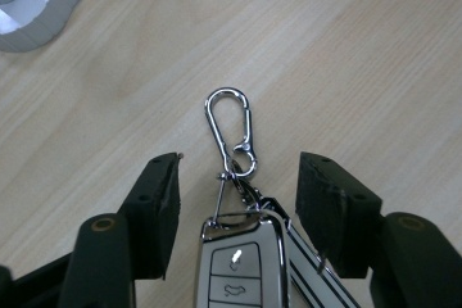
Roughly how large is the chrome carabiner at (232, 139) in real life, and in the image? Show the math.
Actual span ≈ 4.5 cm
Endpoints: (223, 87), (240, 177)
Span in the image = √((240 - 223)² + (177 - 87)²) = 92 px
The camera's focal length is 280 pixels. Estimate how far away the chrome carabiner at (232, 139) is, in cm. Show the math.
Distance = focal length · actual span / span in the image = 280 · 4.5 / 92 = 13.7 cm
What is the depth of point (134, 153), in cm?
13.9
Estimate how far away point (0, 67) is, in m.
0.148
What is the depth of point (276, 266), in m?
0.106
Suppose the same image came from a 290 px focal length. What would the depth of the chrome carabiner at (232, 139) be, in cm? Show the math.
Distance = focal length · actual span / span in the image = 290 · 4.5 / 92 = 14.2 cm
